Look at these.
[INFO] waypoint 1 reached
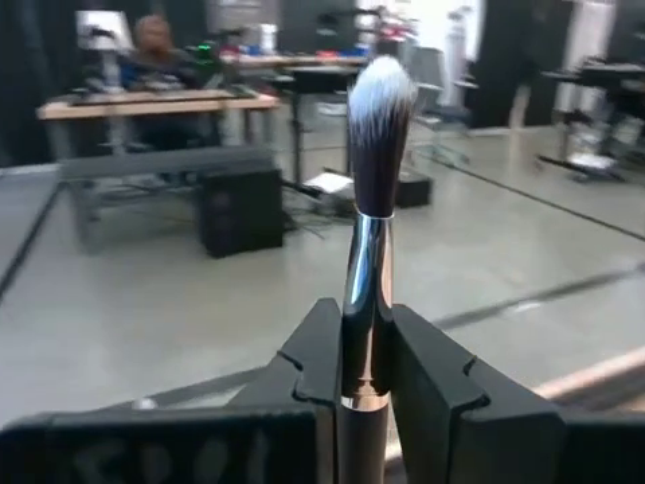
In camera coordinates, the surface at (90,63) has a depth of 2.52 metres.
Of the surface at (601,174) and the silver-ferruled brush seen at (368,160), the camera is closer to the silver-ferruled brush seen at (368,160).
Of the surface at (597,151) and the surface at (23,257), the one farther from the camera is the surface at (597,151).
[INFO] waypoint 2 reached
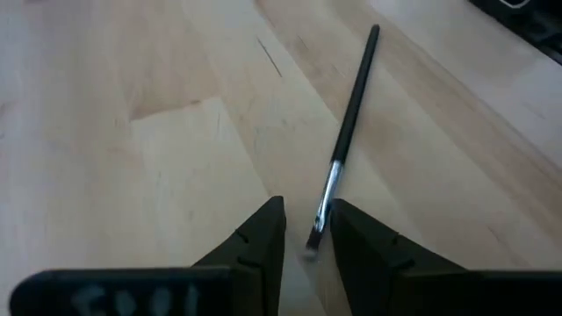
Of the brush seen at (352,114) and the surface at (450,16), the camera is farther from the surface at (450,16).
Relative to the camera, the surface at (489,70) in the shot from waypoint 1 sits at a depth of 4.89 metres.
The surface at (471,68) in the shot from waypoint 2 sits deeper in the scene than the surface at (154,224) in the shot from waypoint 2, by 0.04 metres.
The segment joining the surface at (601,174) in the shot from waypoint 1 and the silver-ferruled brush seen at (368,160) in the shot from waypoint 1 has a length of 4.45 metres.
